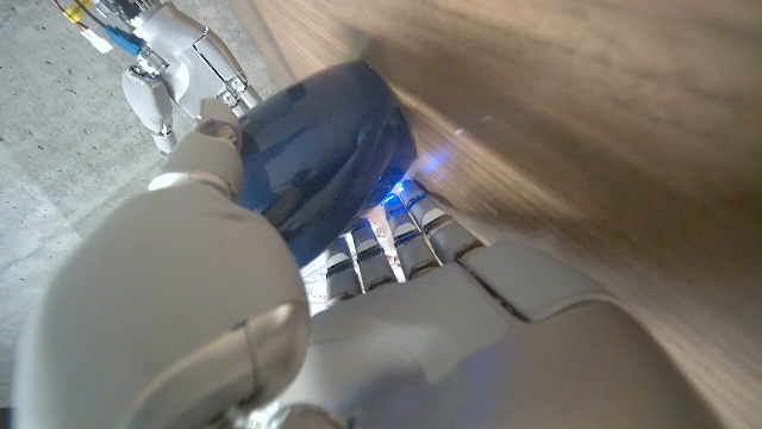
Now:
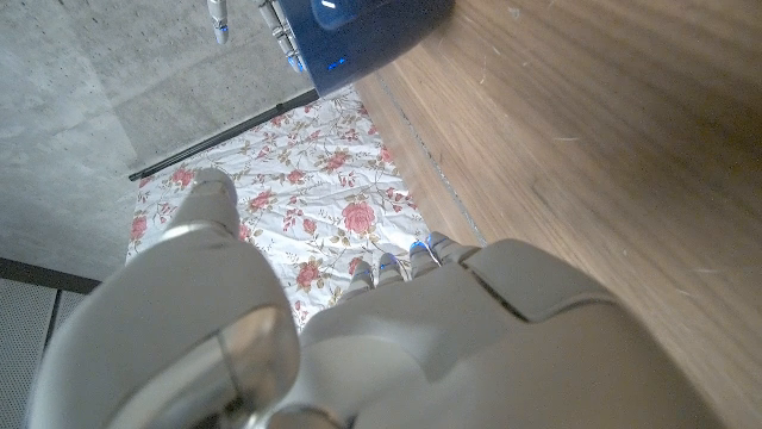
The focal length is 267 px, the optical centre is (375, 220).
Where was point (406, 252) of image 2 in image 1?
hidden
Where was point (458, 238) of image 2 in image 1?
hidden
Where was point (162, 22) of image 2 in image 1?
[114, 132]
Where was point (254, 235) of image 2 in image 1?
hidden
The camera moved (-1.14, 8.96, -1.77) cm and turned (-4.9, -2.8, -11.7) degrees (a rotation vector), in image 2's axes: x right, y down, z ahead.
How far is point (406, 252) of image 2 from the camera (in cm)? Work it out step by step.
Match in image 1: hidden, so can't triangulate
Depth by eye ≈ 59.1 cm
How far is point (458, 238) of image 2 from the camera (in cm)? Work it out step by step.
Match in image 1: hidden, so can't triangulate
Depth by eye ≈ 38.7 cm
